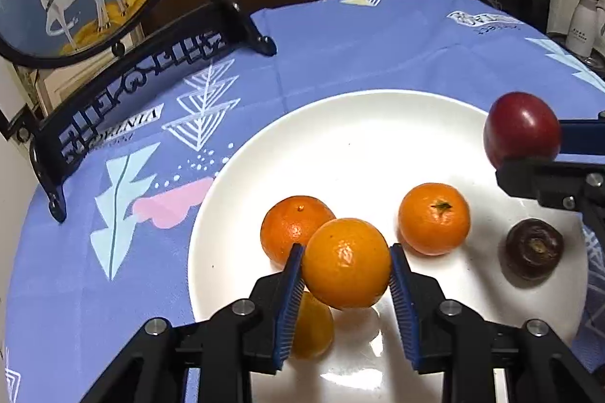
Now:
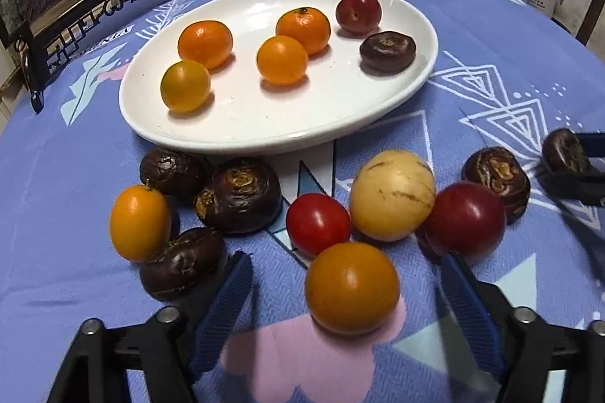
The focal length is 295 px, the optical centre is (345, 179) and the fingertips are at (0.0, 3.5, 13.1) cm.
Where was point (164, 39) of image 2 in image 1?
[225, 196]
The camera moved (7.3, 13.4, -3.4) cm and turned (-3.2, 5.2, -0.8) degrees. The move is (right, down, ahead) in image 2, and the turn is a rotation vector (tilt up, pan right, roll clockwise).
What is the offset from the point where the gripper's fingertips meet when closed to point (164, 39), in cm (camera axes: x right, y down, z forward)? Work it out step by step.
Match in image 1: (225, 196)
Lens distortion: too large to triangulate
Estimated depth ≈ 22.1 cm
Right of the camera ≈ -17.5 cm
Down from the camera ≈ -13.5 cm
From the fingertips = (right, down, depth) - fingertips = (-17.5, -13.5, 22.1) - (0.0, 3.5, 13.1) = (-17.5, -17.0, 9.0) cm
Between the fingers? no
